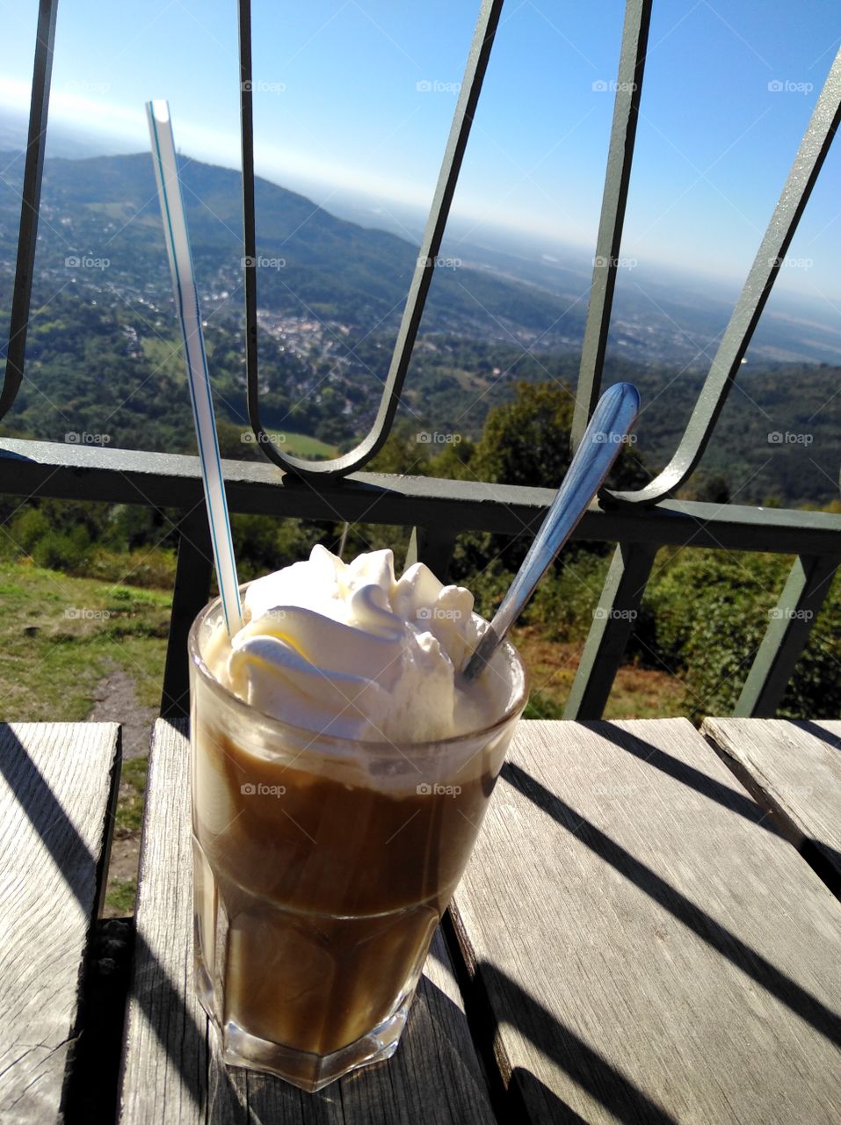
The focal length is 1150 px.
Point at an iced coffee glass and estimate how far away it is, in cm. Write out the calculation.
Position in the image: (324, 872)
Edge pixels: (284, 1077), (351, 740)
Size in the image = sqrt((351 - 284)^2 + (1077 - 740)^2) = 344 px
Real size: about 9.4 cm
Depth = focal length * real size / size in the image = 1150 * 9.4 / 344 = 31.4 cm
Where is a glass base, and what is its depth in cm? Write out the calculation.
Position in the image: (304, 1061)
Edge pixels: (222, 1041), (394, 1052)
Size in the image = sqrt((394 - 222)^2 + (1052 - 1041)^2) = 172 px
Real size: about 4.9 cm
Depth = focal length * real size / size in the image = 1150 * 4.9 / 172 = 32.8 cm
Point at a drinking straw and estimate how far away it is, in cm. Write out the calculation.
Position in the image: (196, 353)
Edge pixels: (155, 101), (232, 633)
Size in the image = sqrt((232 - 155)^2 + (633 - 101)^2) = 538 px
Real size: about 14.3 cm
Depth = focal length * real size / size in the image = 1150 * 14.3 / 538 = 30.6 cm
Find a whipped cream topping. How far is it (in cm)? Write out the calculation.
Position in the image: (358, 650)
Edge pixels: (221, 630), (510, 678)
Size in the image = sqrt((510 - 221)^2 + (678 - 630)^2) = 293 px
Real size: about 7.8 cm
Depth = focal length * real size / size in the image = 1150 * 7.8 / 293 = 30.6 cm
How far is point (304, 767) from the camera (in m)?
0.286
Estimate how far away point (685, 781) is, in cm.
48.7
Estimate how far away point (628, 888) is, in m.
0.415
